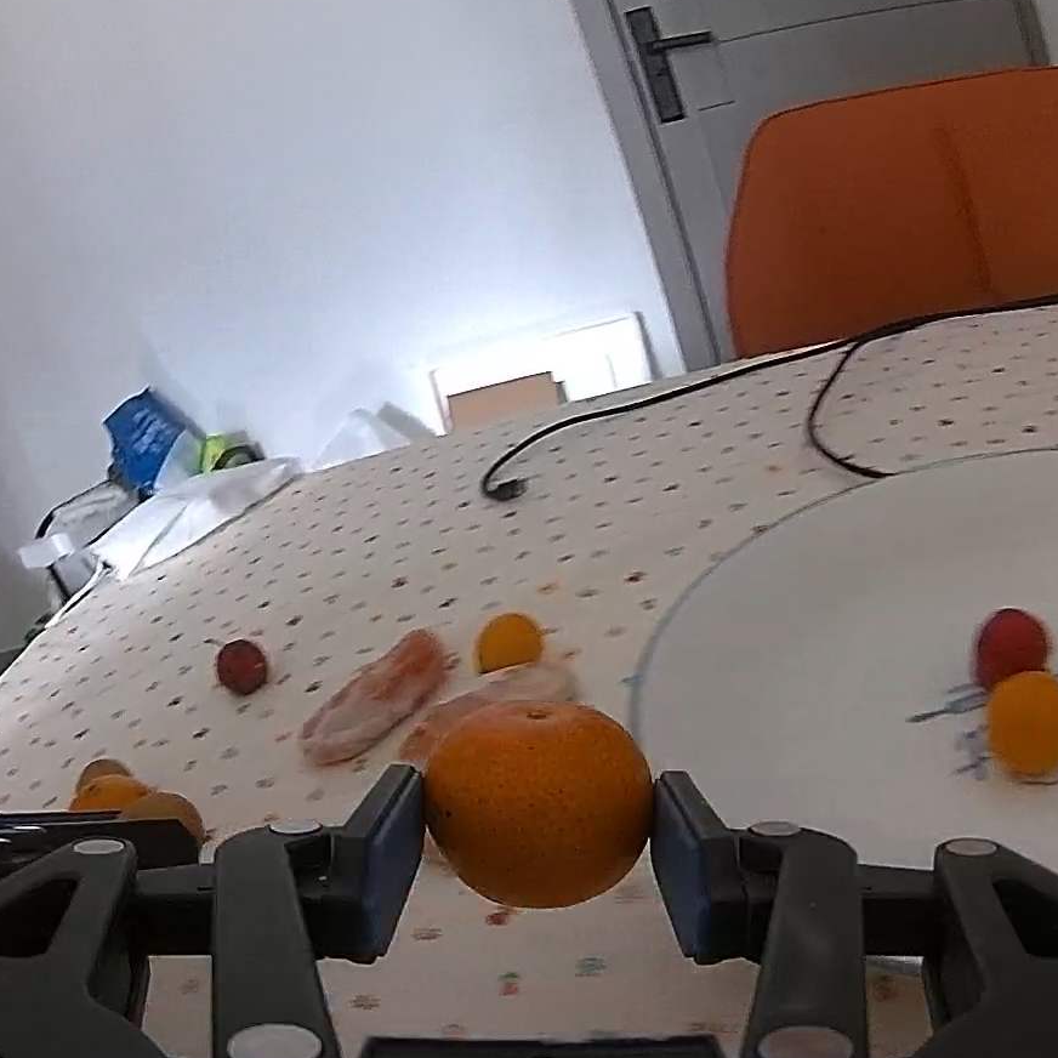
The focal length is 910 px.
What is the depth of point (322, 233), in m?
1.805
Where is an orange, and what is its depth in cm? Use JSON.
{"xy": [533, 796], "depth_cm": 12.1}
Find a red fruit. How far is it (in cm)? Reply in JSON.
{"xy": [1012, 642], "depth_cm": 21.8}
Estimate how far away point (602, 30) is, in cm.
150.3
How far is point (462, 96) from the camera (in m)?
1.621
